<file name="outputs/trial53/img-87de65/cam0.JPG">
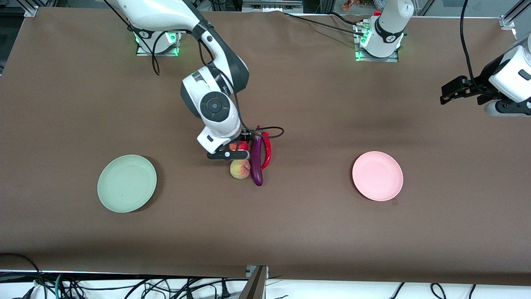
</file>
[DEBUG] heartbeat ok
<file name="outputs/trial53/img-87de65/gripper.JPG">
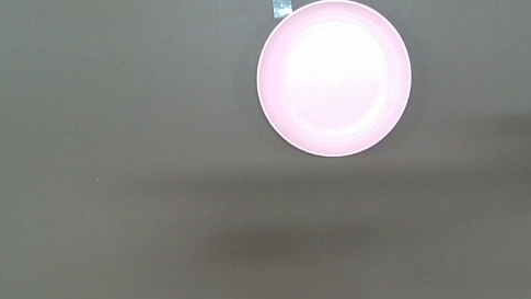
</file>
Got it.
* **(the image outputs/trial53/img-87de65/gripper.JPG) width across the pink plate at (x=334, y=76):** 19.9 centimetres
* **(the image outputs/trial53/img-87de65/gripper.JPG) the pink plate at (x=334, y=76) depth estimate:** 56.0 centimetres
